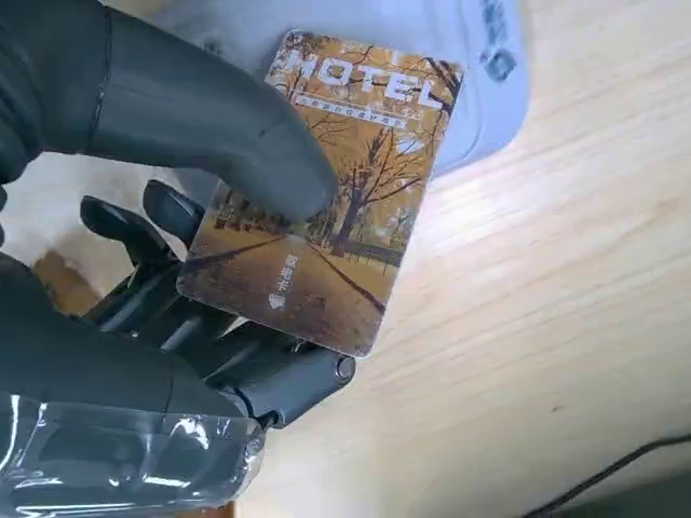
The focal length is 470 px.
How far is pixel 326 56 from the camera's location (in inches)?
5.56

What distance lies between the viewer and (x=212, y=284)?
5.13 inches

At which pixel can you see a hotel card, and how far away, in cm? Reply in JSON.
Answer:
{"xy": [364, 227], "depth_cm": 12.8}

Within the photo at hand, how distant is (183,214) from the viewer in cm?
14.5

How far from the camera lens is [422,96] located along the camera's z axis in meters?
0.14

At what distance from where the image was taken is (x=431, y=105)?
13.5cm

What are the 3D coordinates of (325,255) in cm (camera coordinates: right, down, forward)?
(-0.6, -0.1, 12.8)

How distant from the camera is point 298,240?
0.13 metres

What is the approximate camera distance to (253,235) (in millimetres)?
131

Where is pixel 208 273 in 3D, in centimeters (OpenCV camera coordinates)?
(-3.9, 0.4, 13.1)

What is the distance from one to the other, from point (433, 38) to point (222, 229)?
114mm

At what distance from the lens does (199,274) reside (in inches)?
5.17
